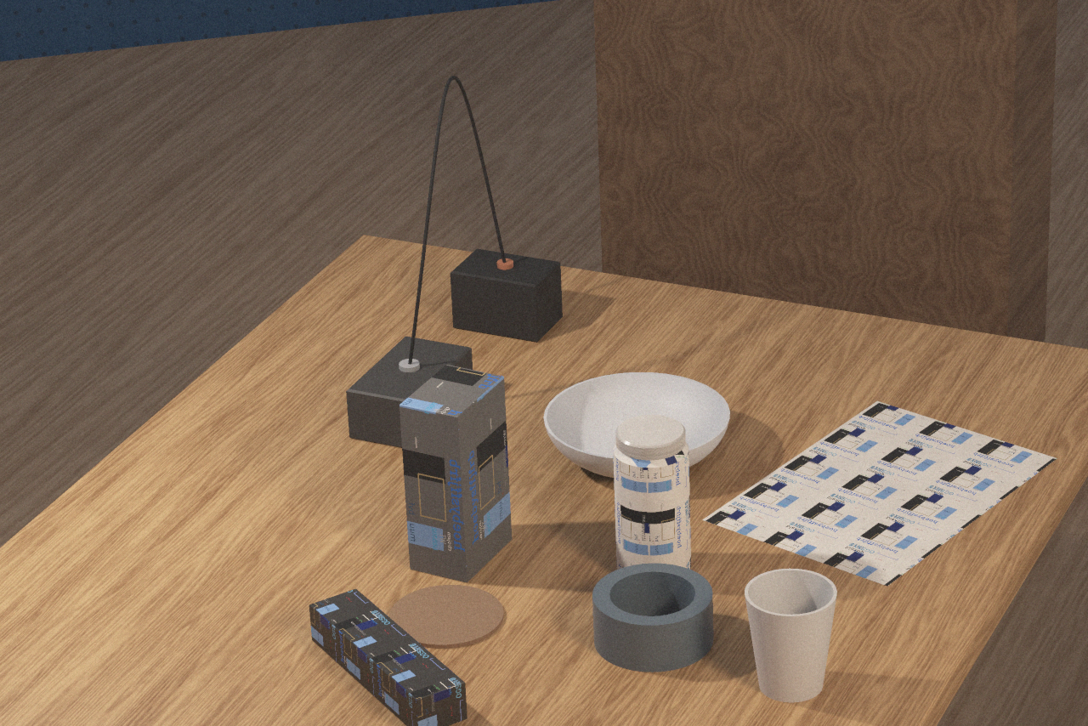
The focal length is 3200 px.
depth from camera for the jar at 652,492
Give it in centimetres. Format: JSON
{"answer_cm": 289}
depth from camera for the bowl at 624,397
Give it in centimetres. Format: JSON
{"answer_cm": 322}
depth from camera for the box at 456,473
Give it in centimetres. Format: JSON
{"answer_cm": 291}
